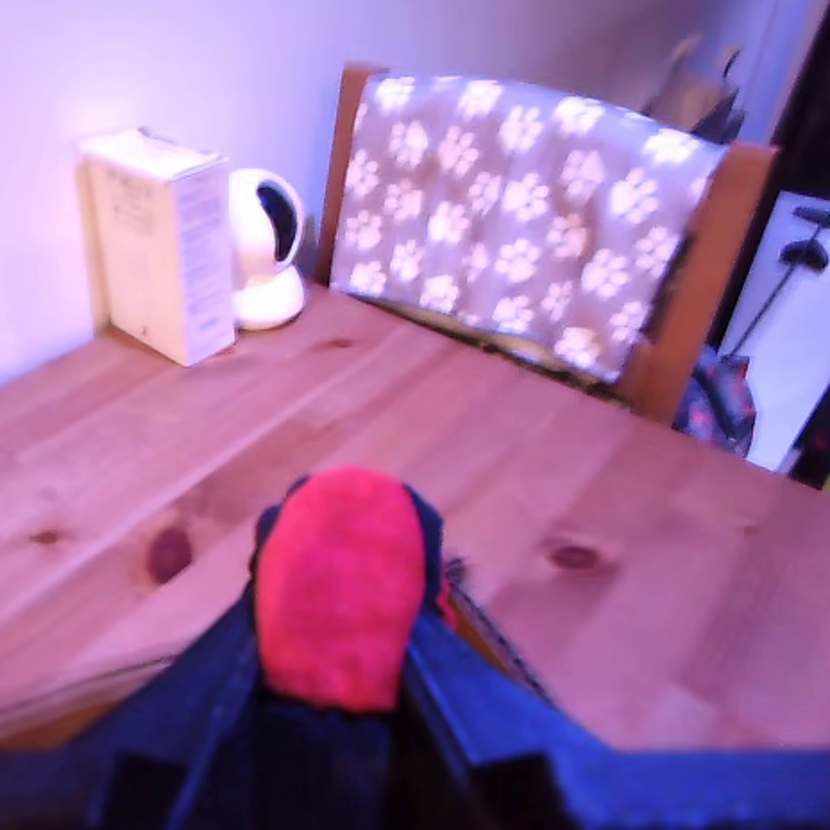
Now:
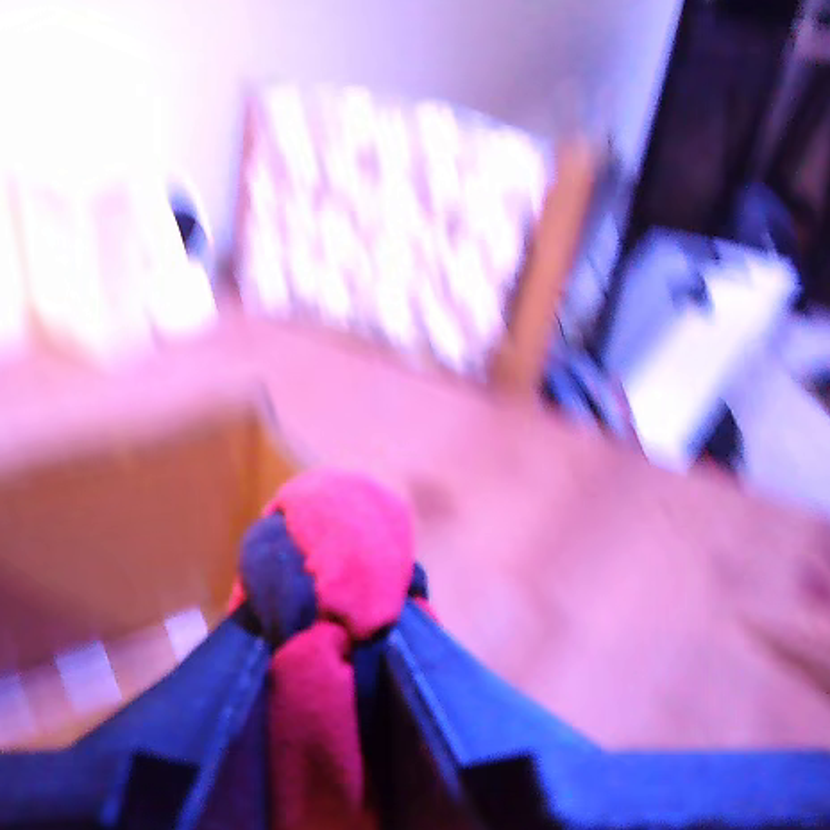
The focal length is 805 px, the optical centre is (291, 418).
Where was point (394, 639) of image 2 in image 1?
on the gripper
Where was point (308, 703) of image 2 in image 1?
moved
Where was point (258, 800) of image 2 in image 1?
on the gripper
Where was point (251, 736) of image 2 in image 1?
on the gripper
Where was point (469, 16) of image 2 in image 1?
out of view
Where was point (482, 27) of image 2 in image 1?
out of view
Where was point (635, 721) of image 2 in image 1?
hidden
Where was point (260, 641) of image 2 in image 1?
on the gripper
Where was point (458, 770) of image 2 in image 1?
on the gripper
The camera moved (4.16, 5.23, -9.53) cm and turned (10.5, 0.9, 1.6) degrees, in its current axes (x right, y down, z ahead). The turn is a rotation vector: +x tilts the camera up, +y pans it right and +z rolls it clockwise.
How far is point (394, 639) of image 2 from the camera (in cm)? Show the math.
Same point in image 1: it moves with the camera, so can't triangulate
Depth by eye ≈ 10.2 cm
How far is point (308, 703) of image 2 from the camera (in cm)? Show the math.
Same point in image 1: it moved, so can't triangulate
Depth by eye ≈ 8.9 cm
